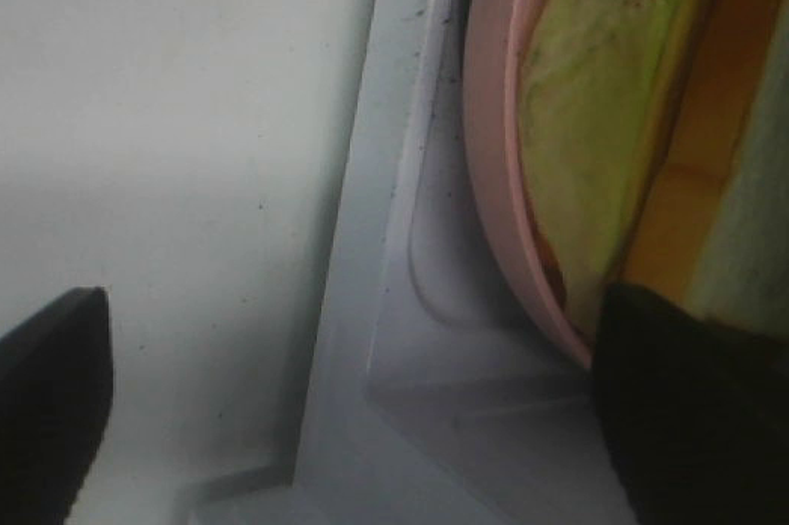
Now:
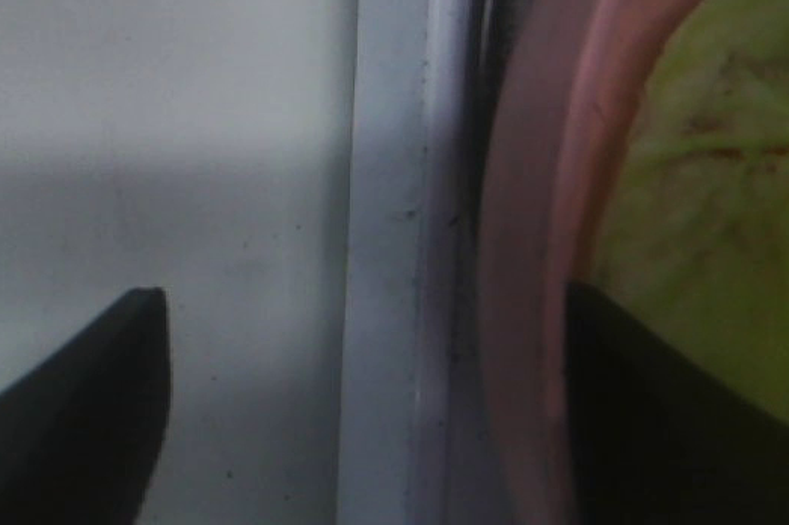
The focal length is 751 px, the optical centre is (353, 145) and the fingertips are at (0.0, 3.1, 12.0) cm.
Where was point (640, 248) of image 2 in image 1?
[559, 40]
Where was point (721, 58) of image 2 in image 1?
out of view
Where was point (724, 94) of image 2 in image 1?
out of view
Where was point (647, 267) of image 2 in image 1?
[561, 53]
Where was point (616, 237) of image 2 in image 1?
[546, 32]
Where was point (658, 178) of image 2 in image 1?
out of view
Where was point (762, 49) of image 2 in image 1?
out of view
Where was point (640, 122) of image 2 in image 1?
out of view
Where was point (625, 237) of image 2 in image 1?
[551, 33]
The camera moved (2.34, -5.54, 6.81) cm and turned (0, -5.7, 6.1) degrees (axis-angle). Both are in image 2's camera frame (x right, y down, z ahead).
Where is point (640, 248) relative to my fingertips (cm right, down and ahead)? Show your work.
In image 1: (559, 40)
Lens distortion: small
Corrected for the turn = (559, 40) rotated by (0, 5.7, -6.1) degrees = (629, 11)
Parallax in y = 11 - 248 = -237 px
Pixels from centre = 11 - 145 = -134 px
Depth = (focal length · move down - pixels from centre · move ahead) / parallax = (751 · (-5.54) - (-134) · 6.81) / (-237) = (-4160.54 - (-912.54)) / (-237) = -3248 / (-237) = 13.7 cm
Right of the camera = (x - centre x) · depth / focal length = (640 - 353) · 13.7 / 751 = 5.2 cm
Down from the camera = (y - centre y) · depth / focal length = (248 - 145) · 13.7 / 751 = 1.9 cm
From the fingertips = (right, down, depth) - fingertips = (5.2, 1.9, 13.7) - (0.0, 3.1, 12.0) = (5.2, -1.2, 1.7) cm
Between the fingers? no
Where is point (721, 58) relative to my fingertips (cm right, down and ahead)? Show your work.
In image 1: out of view, so can't triangulate
Estimated depth ≈ 13.5 cm
Right of the camera = (x - centre x) · depth / focal length = (721 - 353) · 13.5 / 751 = 6.6 cm
Down from the camera = (y - centre y) · depth / focal length = (58 - 145) · 13.5 / 751 = -1.6 cm
From the fingertips = (right, down, depth) - fingertips = (6.6, -1.6, 13.5) - (0.0, 3.1, 12.0) = (6.6, -4.7, 1.5) cm
Between the fingers? no
